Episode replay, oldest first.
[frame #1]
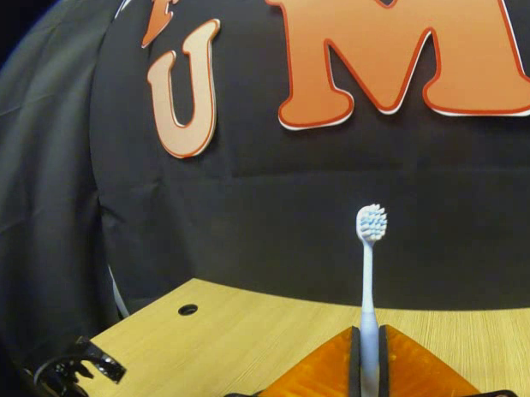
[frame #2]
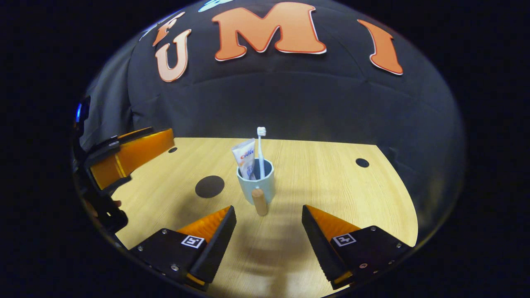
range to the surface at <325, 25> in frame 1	0.301 meters.
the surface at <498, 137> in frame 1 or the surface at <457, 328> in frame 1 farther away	The surface at <457, 328> in frame 1.
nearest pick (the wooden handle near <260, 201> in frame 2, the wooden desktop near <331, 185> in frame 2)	The wooden handle.
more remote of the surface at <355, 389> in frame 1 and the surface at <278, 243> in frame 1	The surface at <278, 243> in frame 1.
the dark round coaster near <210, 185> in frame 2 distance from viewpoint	0.334 meters.
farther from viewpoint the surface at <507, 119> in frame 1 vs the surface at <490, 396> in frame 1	The surface at <507, 119> in frame 1.
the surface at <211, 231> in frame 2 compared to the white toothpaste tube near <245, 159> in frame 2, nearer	The surface at <211, 231> in frame 2.
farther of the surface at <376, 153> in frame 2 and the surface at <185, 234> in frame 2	The surface at <376, 153> in frame 2.
